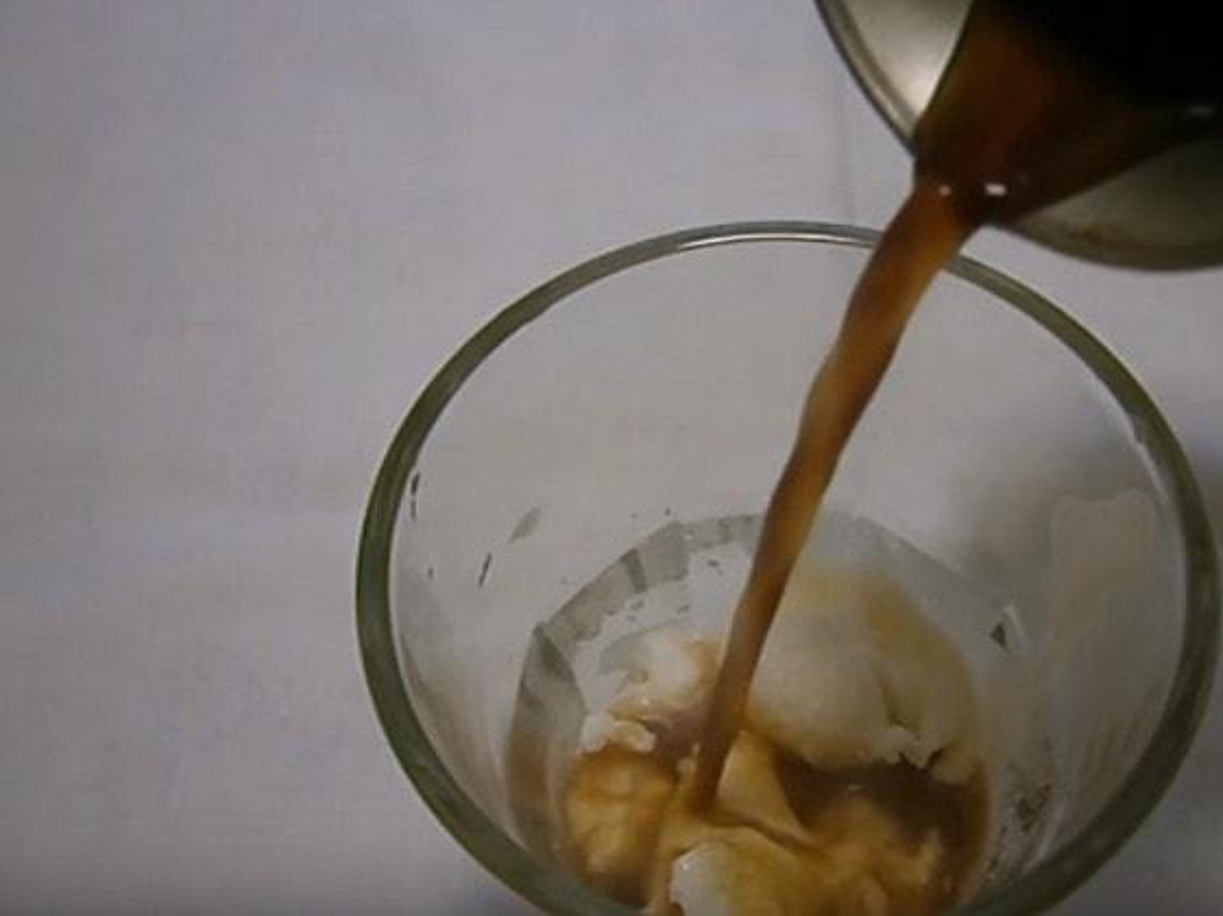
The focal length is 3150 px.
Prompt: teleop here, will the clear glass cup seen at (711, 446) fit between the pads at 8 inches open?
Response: yes

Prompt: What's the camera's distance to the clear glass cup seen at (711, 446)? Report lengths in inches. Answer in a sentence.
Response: Along the camera's viewing axis, the clear glass cup seen at (711, 446) is 12.6 inches out.

